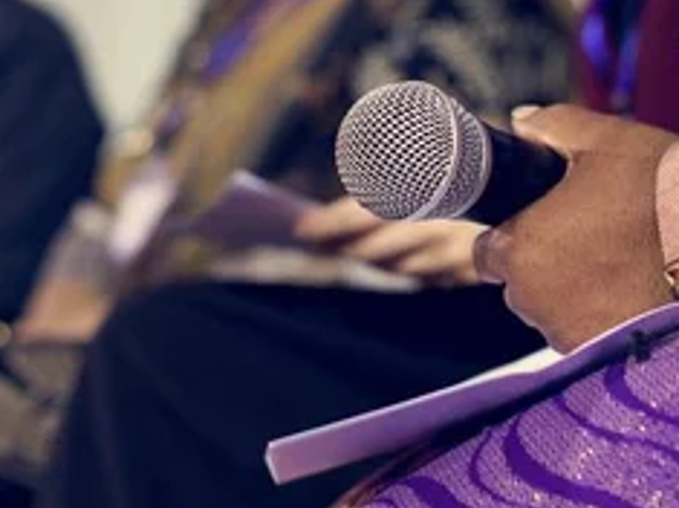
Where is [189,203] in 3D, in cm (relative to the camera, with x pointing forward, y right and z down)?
(163, -13, -4)

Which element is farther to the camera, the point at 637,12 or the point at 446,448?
the point at 637,12

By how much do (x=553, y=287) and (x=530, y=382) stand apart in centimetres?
4

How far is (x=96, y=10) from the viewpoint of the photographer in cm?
310

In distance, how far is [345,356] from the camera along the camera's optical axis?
1.01 metres

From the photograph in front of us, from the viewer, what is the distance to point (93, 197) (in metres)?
2.07

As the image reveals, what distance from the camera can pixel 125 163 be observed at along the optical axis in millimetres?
1814

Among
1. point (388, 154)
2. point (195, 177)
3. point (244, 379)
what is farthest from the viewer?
point (195, 177)

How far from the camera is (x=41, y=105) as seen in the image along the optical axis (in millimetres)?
2066

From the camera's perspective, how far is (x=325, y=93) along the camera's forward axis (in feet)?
5.16

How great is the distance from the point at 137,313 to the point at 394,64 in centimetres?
52

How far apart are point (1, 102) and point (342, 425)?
1.37 m

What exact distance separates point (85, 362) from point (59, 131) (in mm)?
985

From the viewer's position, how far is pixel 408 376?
100cm

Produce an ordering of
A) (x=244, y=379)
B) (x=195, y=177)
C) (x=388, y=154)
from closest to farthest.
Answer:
(x=388, y=154) → (x=244, y=379) → (x=195, y=177)

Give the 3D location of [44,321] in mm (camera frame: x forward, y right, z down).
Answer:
(1821, -279, 64)

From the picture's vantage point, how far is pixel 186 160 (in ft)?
5.50

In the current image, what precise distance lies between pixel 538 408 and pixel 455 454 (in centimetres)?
4

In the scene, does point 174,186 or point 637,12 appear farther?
point 174,186

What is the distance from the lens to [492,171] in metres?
0.70

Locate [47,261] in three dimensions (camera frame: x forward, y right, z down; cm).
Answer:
(200, -30, 1)

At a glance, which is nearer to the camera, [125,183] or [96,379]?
[96,379]

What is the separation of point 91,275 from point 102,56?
1.30 metres
